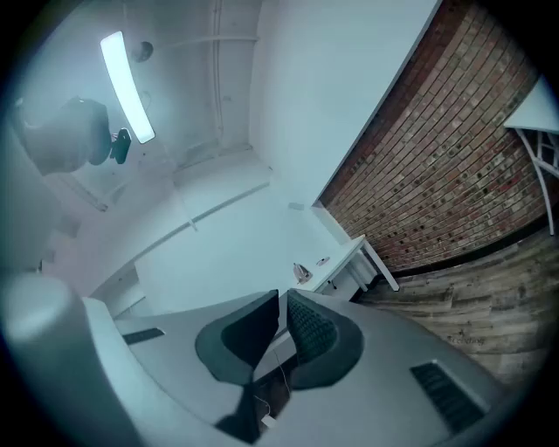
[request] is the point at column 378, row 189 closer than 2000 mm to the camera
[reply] Yep.
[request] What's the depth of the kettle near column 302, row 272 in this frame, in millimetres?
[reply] Roughly 1150 mm from the viewpoint.
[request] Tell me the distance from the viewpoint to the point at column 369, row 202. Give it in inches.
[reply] I'd estimate 42.9 in.
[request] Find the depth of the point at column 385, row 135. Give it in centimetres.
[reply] Somewhere near 68.7 cm.
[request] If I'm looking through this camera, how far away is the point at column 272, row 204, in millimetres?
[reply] Depth: 1711 mm.
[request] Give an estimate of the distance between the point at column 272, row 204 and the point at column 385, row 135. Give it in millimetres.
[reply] It's about 1398 mm.
